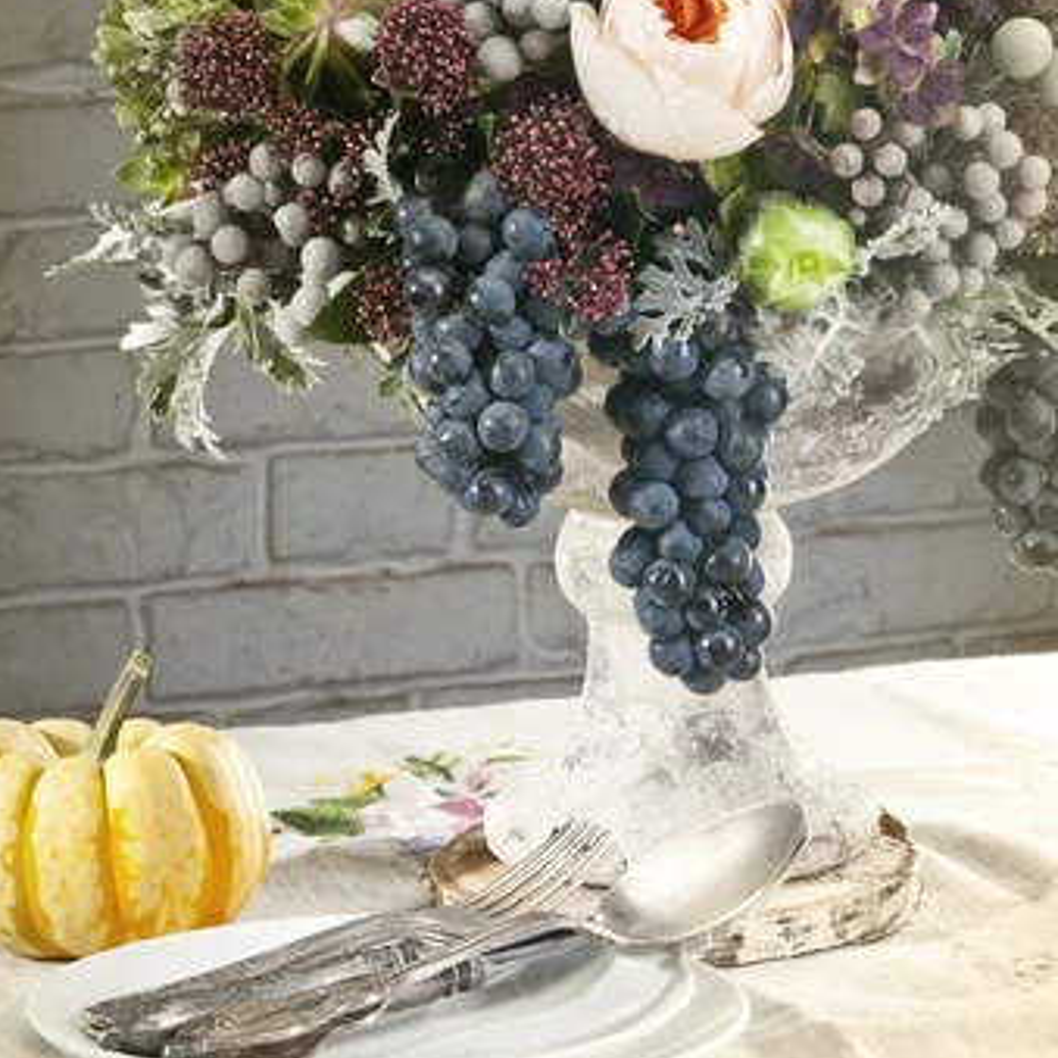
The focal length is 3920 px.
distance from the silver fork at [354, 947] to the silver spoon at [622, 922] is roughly 0.09 m
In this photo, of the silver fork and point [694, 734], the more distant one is point [694, 734].
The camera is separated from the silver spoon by 1.24 m.
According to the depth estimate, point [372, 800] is 1.55 m from the camera.
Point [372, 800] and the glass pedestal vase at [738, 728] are 0.21 m apart.
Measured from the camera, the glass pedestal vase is 1.40 m away.
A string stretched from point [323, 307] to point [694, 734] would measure 0.21 m.
